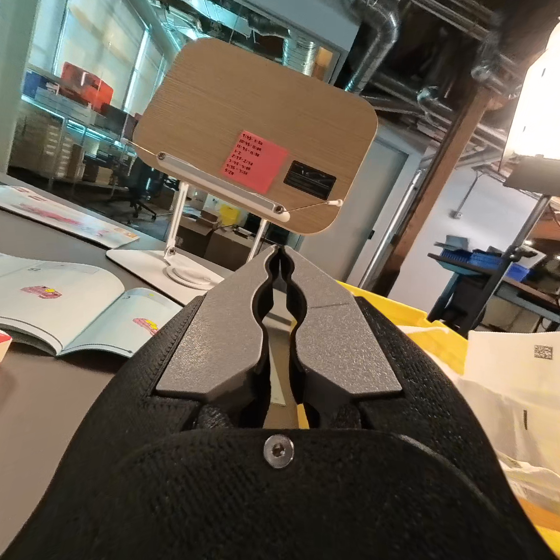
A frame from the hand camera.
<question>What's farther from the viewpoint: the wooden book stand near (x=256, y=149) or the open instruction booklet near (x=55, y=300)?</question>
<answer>the wooden book stand</answer>
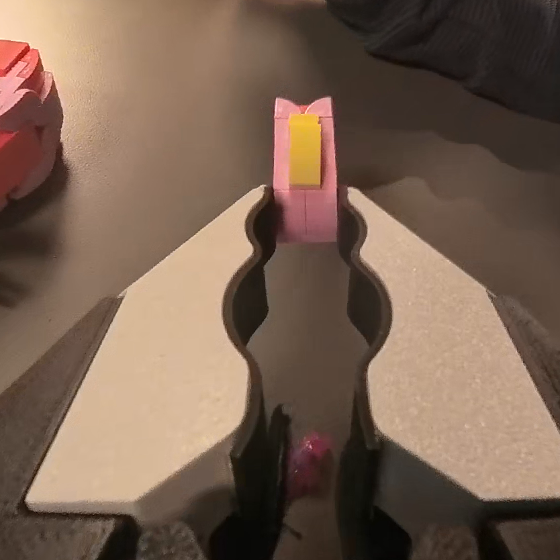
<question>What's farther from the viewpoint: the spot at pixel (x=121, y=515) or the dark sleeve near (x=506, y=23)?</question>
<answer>the dark sleeve near (x=506, y=23)</answer>
